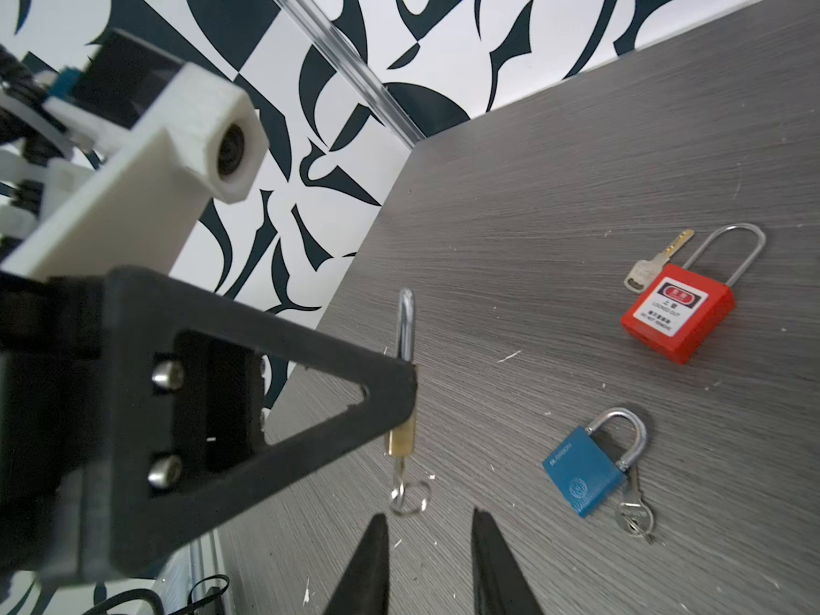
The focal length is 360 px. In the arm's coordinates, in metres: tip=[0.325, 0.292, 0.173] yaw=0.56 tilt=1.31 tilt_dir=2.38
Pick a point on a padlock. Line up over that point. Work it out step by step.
Padlock: at (403, 437)
Where the gripper would land: (640, 599)
Error right in the image ≈ -0.005 m
Error up in the image ≈ 0.024 m
Image right, in the arm's axes = (cos(yaw), sin(yaw)) = (cos(0.56), sin(0.56)) = (0.847, 0.531)
Image up, in the arm's axes = (-sin(yaw), cos(yaw)) = (-0.531, 0.847)
Move = error right × image right + error up × image up = -0.005 × (0.847, 0.531) + 0.024 × (-0.531, 0.847) = (-0.017, 0.018) m
New position = tip + move = (0.325, 0.292) + (-0.017, 0.018) = (0.308, 0.310) m
Distance to move = √((-0.017)² + 0.018²) = 0.025 m
Lined up before the move (within 0.02 m)? 0.025 ≥ 0.02, so no
